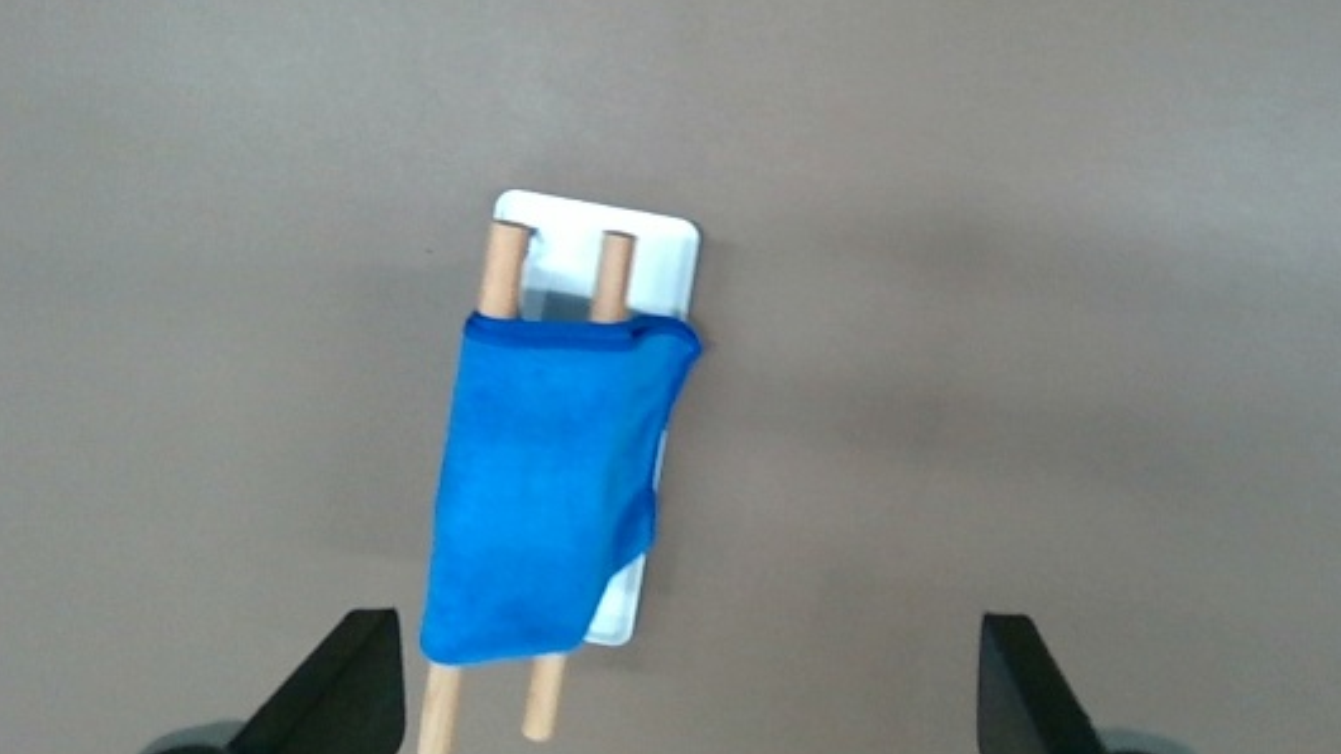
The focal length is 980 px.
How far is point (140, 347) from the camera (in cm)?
52.6
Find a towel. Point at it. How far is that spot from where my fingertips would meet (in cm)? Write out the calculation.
Where the fingertips would meet: pixel (690, 672), depth ≈ 16.4 cm
Towel: pixel (560, 403), depth ≈ 40.5 cm
Forward = object depth − fingertip depth = 40.5 − 16.4 = 24.1 cm
Right of the fingertips ≈ -6.9 cm
Down from the fingertips ≈ -2.0 cm
Straight-line distance = √(forward² + right² + down²) = √(24.1² + (-6.9)² + (-2.0)²) = 25.1 cm
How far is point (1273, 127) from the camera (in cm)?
51.6
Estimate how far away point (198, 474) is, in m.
0.536
